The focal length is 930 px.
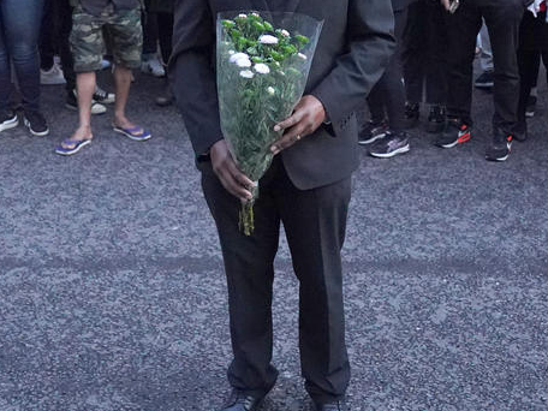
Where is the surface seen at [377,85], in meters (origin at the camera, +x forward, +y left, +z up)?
(6.41, -0.72, 0.83)

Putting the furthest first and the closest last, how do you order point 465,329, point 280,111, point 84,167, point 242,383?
point 84,167 > point 465,329 > point 242,383 > point 280,111

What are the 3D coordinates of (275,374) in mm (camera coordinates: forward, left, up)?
(3630, -6, -655)

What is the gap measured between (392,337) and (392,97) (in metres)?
2.64

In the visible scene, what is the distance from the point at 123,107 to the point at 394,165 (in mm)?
2050

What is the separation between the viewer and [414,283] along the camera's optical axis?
472cm

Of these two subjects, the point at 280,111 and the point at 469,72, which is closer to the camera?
the point at 280,111

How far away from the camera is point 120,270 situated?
4.83 m

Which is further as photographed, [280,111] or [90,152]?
[90,152]

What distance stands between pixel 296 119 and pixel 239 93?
8.8 inches

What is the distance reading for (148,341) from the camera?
418 cm

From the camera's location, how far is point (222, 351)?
13.5 ft

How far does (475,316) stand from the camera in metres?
4.39

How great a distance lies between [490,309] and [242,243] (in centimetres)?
171

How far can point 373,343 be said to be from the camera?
4176 mm

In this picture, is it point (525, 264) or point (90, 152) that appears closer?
point (525, 264)

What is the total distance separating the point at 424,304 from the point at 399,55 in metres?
2.71

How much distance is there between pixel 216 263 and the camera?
4.89 m

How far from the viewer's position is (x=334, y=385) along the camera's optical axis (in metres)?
3.48

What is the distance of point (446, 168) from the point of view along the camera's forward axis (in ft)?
20.6

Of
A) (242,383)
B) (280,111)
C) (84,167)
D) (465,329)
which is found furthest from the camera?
(84,167)

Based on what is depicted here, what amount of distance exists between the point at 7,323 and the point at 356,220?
213 centimetres

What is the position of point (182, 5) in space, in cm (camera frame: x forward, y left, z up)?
(299, 30, 65)
